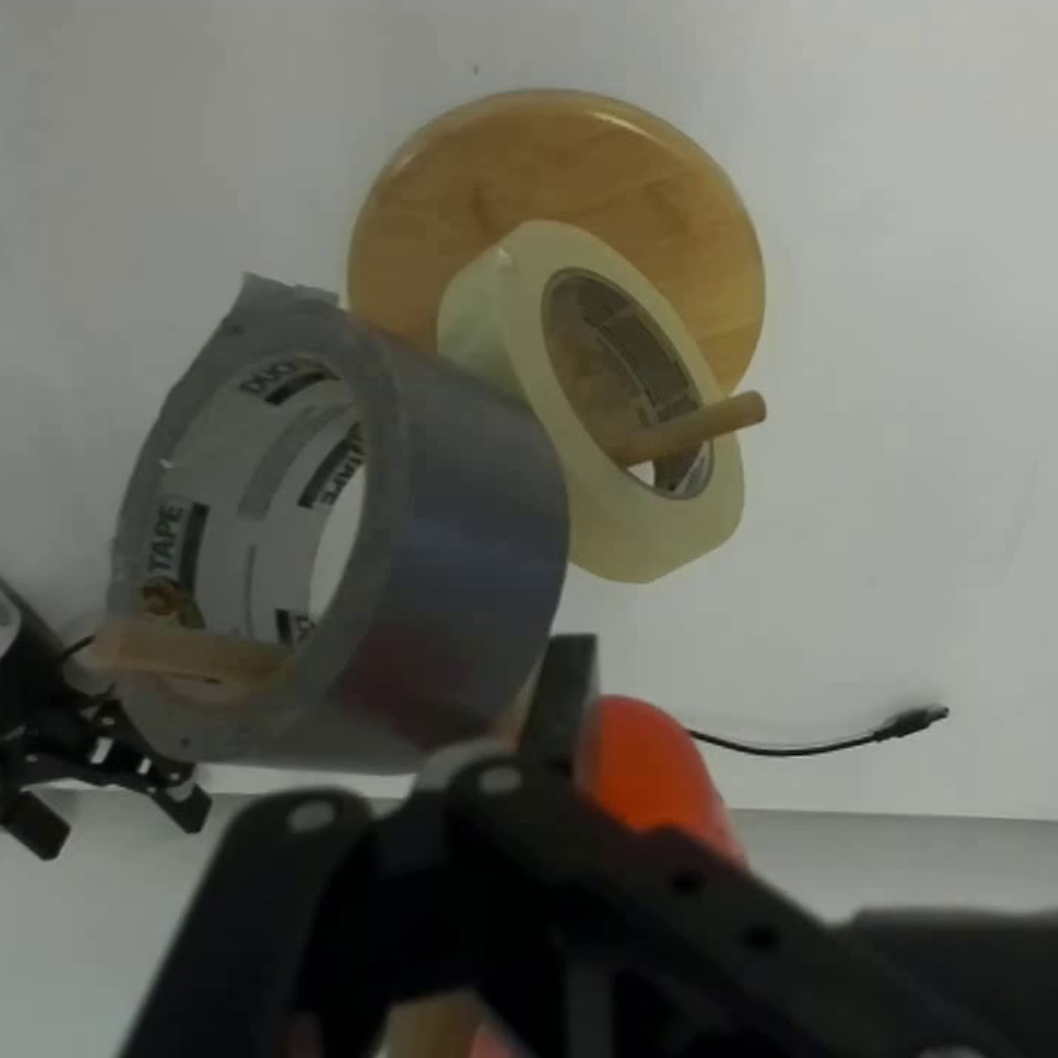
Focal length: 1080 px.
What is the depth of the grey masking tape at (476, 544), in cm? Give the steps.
True span ~ 9.2 cm
Edge pixels: (235, 764), (437, 360)
Span in pixels = sqrt((437 - 235)**2 + (764 - 360)**2) = 452 px
Distance from the camera = focal length * true span / span in pixels = 1080 * 9.2 / 452 = 22.0 cm
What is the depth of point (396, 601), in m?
0.207
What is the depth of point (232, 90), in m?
0.379
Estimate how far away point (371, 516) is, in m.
0.210
